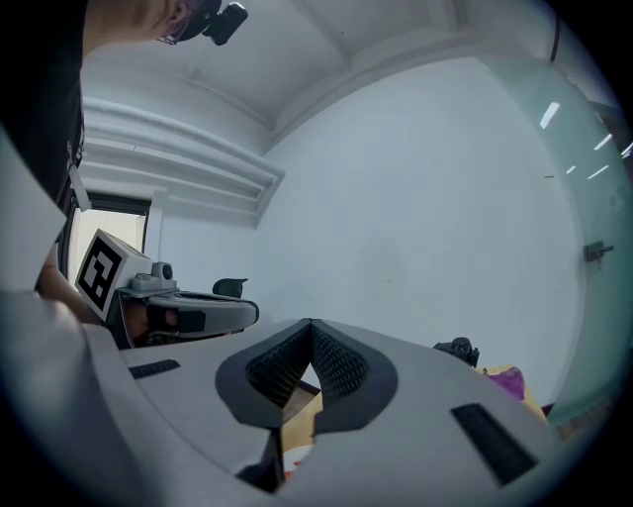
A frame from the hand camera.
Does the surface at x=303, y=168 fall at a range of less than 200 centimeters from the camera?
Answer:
Yes.
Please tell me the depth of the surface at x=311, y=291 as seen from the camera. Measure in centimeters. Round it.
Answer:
I'd say 107 centimeters.
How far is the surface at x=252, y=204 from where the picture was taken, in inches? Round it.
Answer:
The surface at x=252, y=204 sits about 64 inches away.
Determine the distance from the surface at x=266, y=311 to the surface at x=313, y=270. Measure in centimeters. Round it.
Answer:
Best guess: 74 centimeters.
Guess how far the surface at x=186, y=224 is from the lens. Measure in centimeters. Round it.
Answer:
Around 105 centimeters.
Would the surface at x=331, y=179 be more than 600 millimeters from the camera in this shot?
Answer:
Yes.
